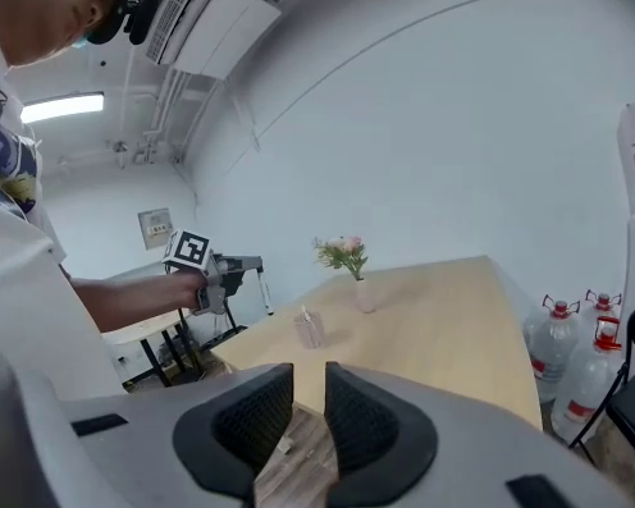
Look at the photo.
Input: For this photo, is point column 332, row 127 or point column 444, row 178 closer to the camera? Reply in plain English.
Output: Pretty sure it's point column 444, row 178.
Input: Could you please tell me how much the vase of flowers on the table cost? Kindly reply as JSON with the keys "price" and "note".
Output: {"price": null, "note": "The price can't be told from the photo."}
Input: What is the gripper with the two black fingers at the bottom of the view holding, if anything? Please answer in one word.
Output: Nothing
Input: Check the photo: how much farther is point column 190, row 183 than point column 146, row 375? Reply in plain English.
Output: 35.6 inches behind.
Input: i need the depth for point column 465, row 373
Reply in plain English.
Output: 11.0 inches or so.
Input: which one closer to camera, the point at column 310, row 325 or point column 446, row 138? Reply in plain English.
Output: The point at column 310, row 325 is in front.
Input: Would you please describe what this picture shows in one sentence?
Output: A gripper's two black fingers are in the foreground before a light wooden table with a vase of flowers and a small pinkish container, while a person on the left holds another gripper-like device with a black-and-white marker and large plastic water bottles stand on the right.
